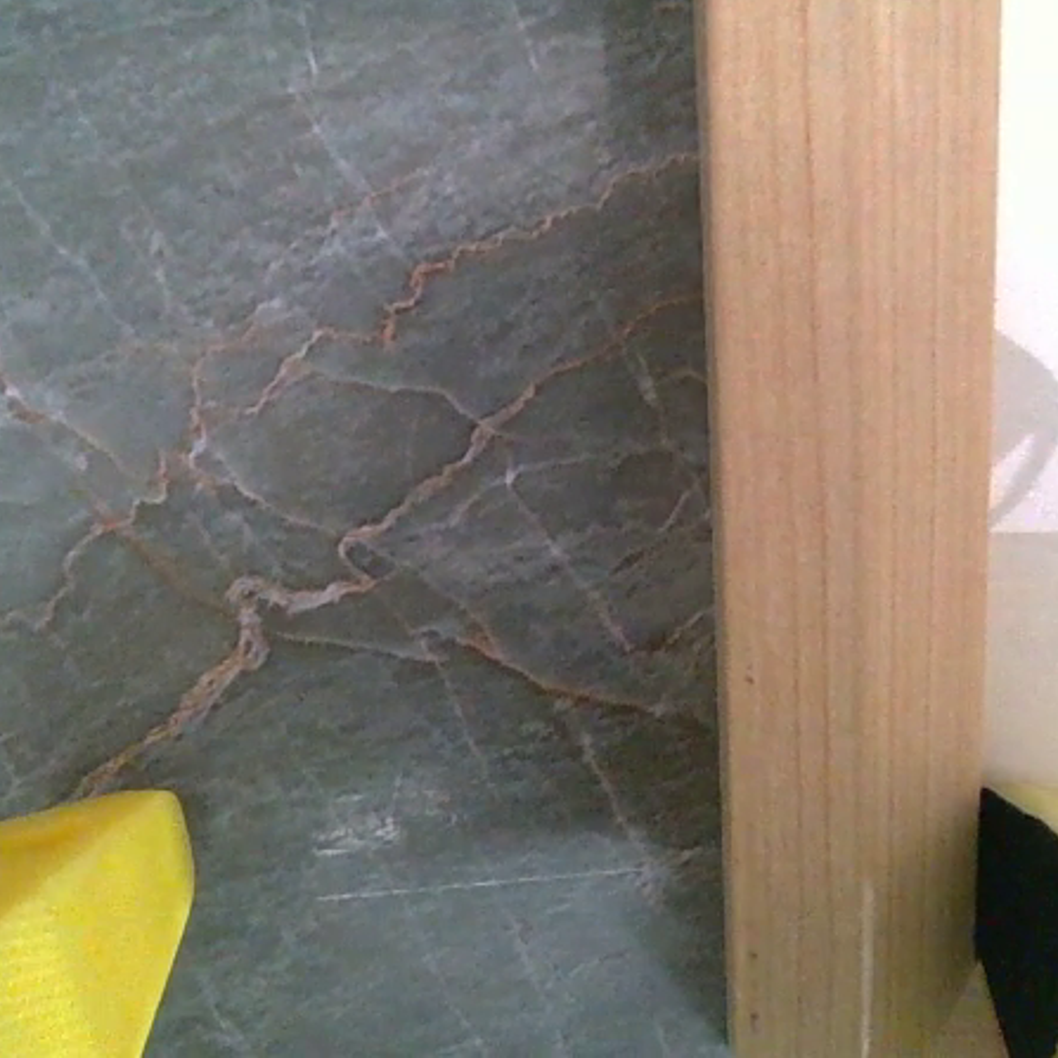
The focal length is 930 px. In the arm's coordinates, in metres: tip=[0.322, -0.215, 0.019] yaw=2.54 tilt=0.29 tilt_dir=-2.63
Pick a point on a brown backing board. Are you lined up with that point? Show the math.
Brown backing board: pixel (850, 34)
Spot straight below the gripper: (561, 794)
Offset right in the picture ≈ 0.023 m
Offset up in the picture ≈ 0.073 m
Picture right, in the arm's axes = (cos(yaw), sin(yaw)) = (cos(2.54), sin(2.54)) = (-0.824, 0.566)
Picture up, in the arm's axes = (-sin(yaw), cos(yaw)) = (-0.566, -0.824)
Move = offset right × picture right + offset up × picture up = 0.023 × (-0.824, 0.566) + 0.073 × (-0.566, -0.824) = (-0.060, -0.047) m
Goal = tip + move = (0.322, -0.215) + (-0.060, -0.047) = (0.262, -0.262) m
Distance to move = √((-0.060)² + (-0.047)²) = 0.076 m
Lined up (within 0.02 m)? 0.076 ≥ 0.02, so no
